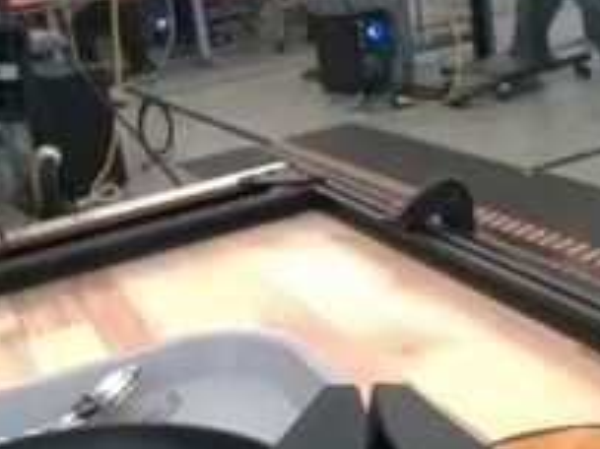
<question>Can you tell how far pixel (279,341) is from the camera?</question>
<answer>0.532 m</answer>
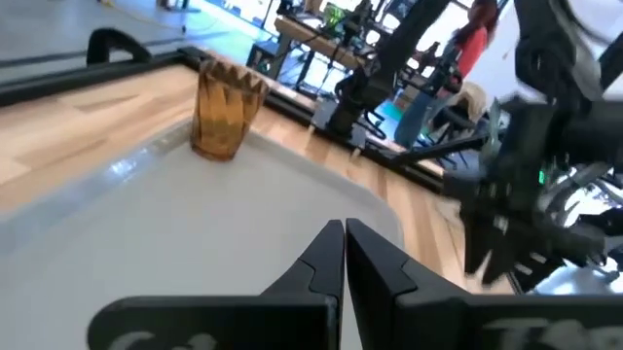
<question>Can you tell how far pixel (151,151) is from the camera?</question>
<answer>0.377 m</answer>
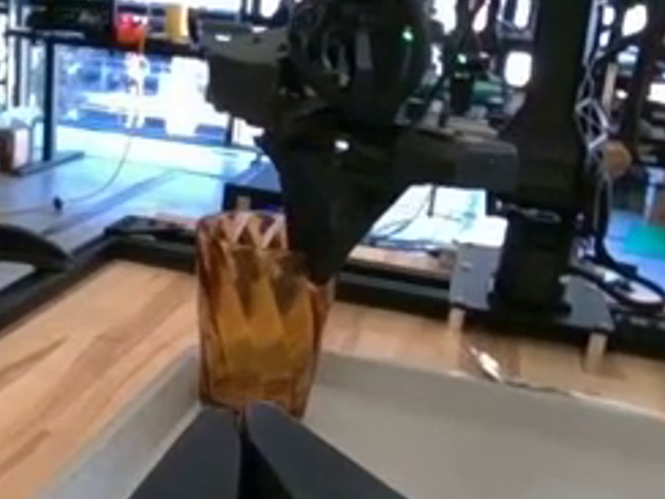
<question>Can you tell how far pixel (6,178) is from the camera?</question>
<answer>4.184 m</answer>
